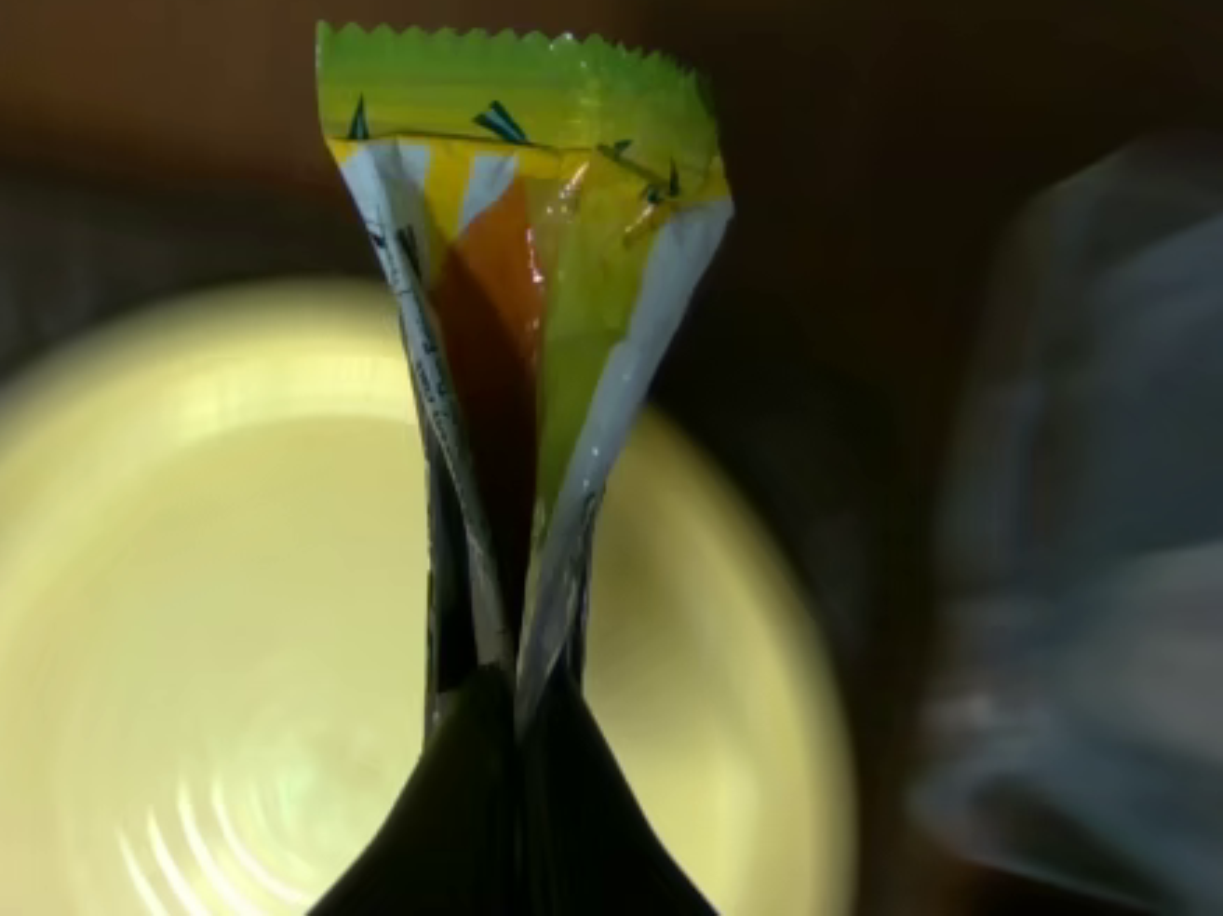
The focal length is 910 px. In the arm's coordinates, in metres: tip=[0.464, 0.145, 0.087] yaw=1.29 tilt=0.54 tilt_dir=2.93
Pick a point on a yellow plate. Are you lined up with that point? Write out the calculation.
Yellow plate: at (113, 707)
Where the gripper would land: (523, 625)
Offset right in the image: about -0.086 m
Offset up in the image: about -0.019 m
Image right, in the arm's axes = (cos(yaw), sin(yaw)) = (cos(1.29), sin(1.29)) = (0.277, 0.961)
Image up, in the arm's axes = (-sin(yaw), cos(yaw)) = (-0.961, 0.277)
Move = offset right * image right + offset up * image up = -0.086 * (0.277, 0.961) + (-0.019) * (-0.961, 0.277) = (-0.006, -0.088) m
New position = tip + move = (0.464, 0.145) + (-0.006, -0.088) = (0.458, 0.057) m
Length of the move = sqrt((-0.006)^2 + (-0.088)^2) = 0.088 m
Lined up (within 0.02 m)? 0.088 >= 0.02, so no
